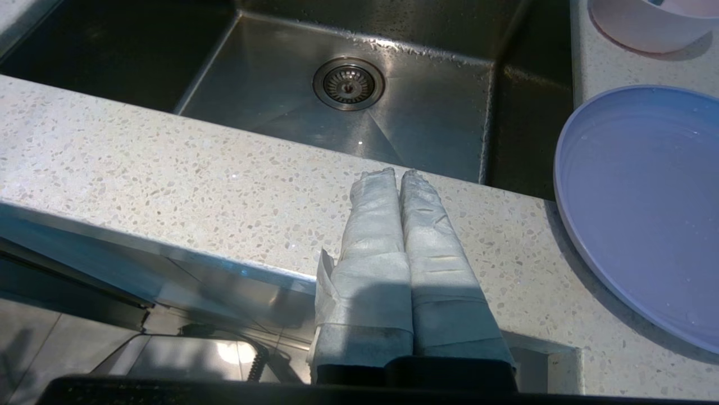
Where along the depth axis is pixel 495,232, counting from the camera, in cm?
24.6
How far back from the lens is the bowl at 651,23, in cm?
31.2
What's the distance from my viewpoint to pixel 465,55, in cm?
63.5
